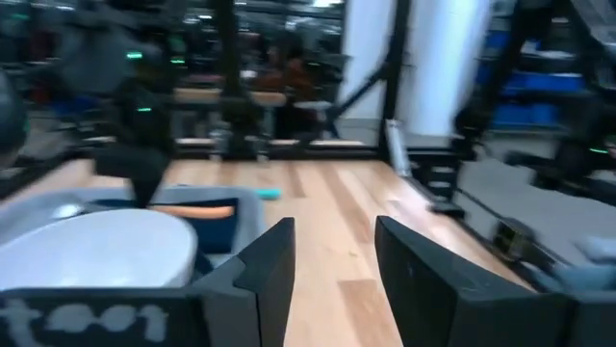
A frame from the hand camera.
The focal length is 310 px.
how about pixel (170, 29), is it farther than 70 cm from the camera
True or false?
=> False.
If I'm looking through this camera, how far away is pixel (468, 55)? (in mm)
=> 3832 mm.
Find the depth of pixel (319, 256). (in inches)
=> 16.1 in.
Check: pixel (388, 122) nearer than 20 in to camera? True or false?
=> False.
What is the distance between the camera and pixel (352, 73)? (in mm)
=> 3971 mm.
